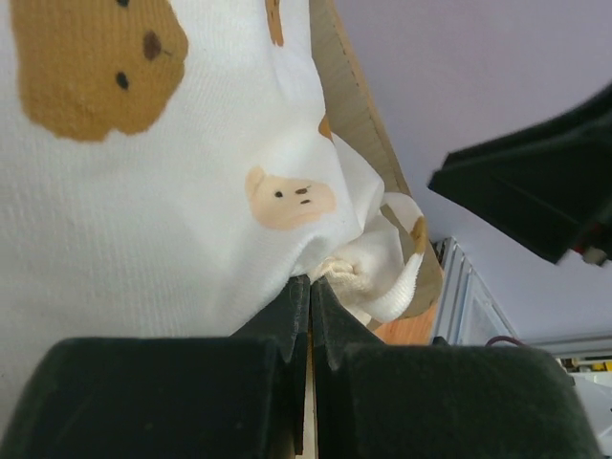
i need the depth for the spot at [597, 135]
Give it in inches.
6.6
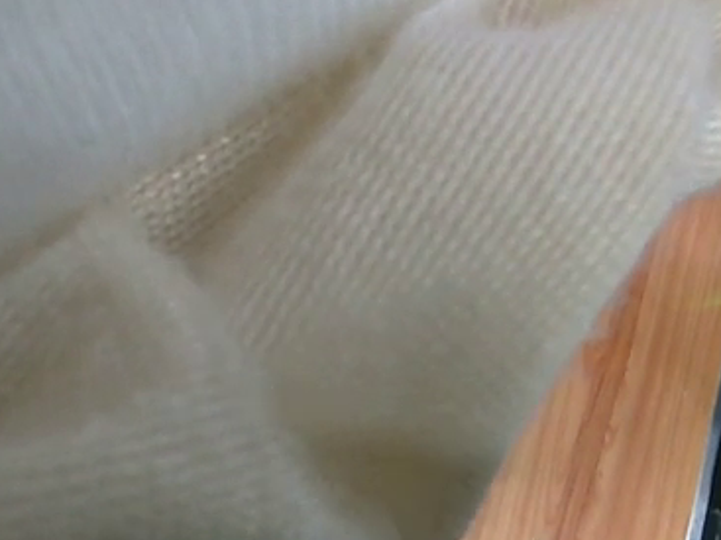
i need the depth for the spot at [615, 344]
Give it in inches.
11.5
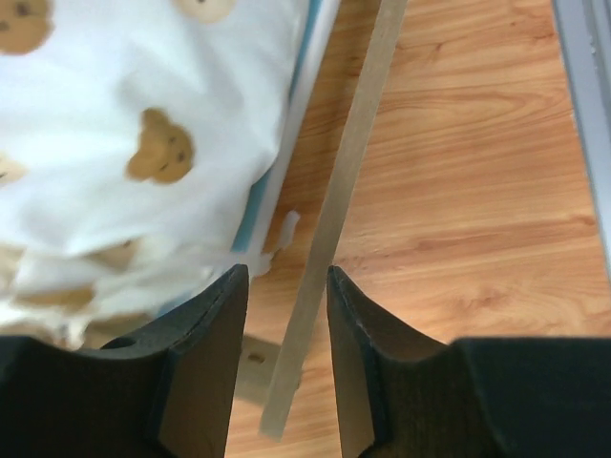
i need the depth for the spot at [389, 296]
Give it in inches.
12.7
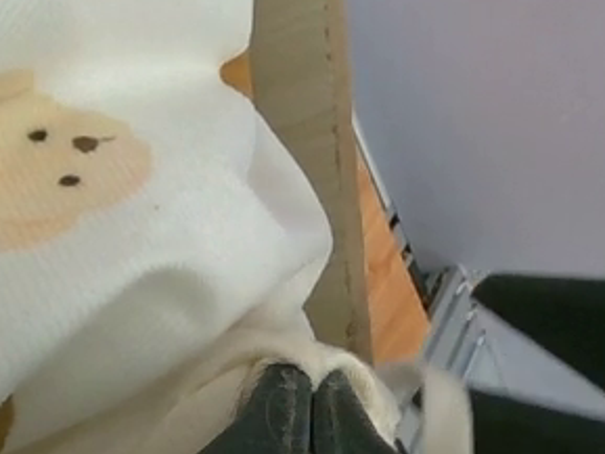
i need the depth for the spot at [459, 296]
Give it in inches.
28.5
